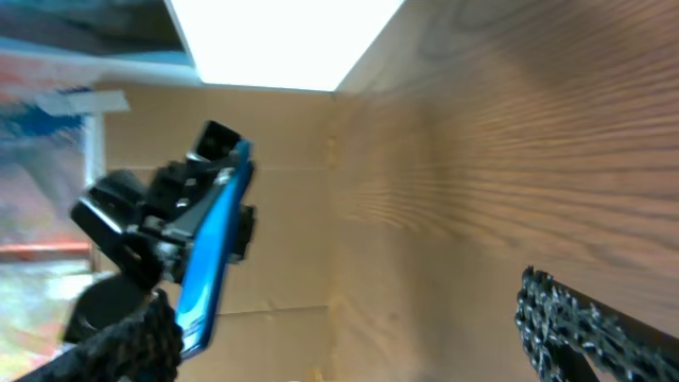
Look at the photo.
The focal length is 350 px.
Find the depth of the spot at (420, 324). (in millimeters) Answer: 479mm
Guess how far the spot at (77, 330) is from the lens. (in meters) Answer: 0.309m
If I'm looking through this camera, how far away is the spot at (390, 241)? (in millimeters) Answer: 580mm
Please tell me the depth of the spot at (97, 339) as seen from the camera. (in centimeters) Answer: 7.1cm
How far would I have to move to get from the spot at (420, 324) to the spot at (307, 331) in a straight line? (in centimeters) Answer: 55.6cm
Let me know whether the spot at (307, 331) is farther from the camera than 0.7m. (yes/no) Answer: Yes
